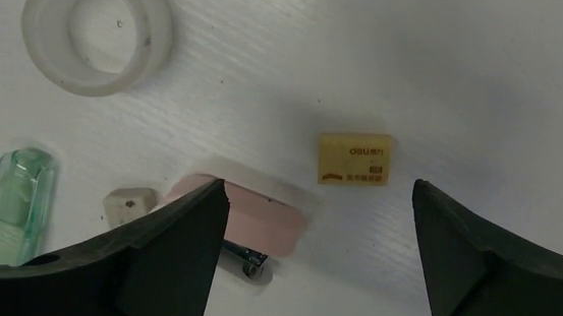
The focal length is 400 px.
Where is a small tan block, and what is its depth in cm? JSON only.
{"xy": [354, 159], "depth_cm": 17.8}
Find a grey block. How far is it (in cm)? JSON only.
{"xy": [131, 202], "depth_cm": 19.0}
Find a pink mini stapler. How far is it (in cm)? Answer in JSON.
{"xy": [255, 217], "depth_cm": 17.6}
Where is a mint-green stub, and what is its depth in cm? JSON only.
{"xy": [21, 202], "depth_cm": 19.0}
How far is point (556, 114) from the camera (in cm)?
18.2
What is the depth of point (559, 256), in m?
0.08
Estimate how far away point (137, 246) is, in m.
0.08
